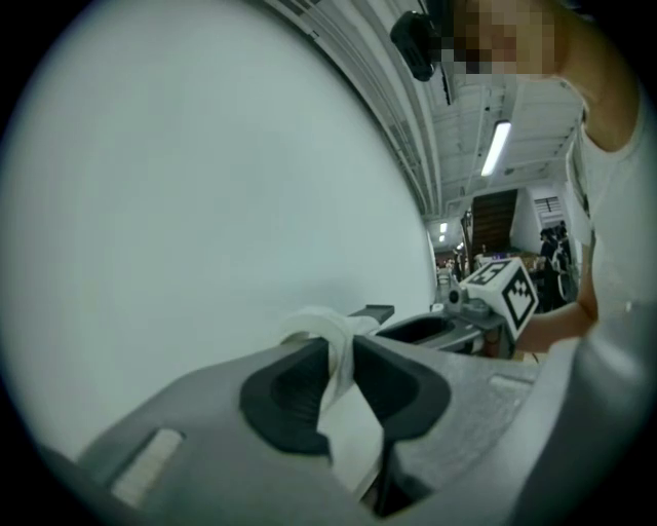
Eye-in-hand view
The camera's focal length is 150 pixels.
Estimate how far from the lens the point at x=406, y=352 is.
Close to 7.5cm.

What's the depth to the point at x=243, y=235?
17.7cm.

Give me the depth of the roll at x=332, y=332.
Roughly 10.2cm.

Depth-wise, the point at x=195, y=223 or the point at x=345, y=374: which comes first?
That would be the point at x=345, y=374.

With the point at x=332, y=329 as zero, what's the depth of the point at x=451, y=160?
By about 177.9cm.

